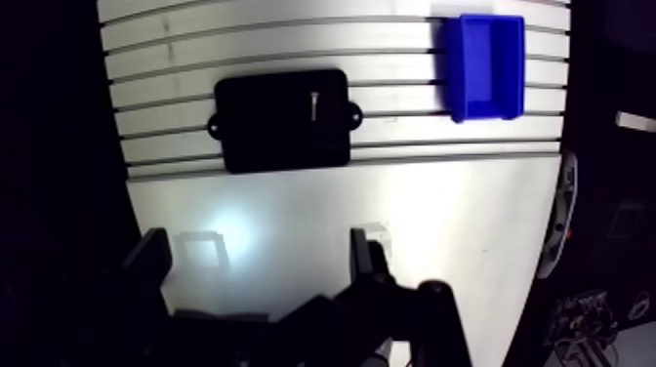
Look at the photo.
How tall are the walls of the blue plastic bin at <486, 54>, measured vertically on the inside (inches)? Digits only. 3
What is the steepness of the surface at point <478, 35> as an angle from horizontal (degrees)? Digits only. 1
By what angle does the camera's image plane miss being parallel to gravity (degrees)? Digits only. 68
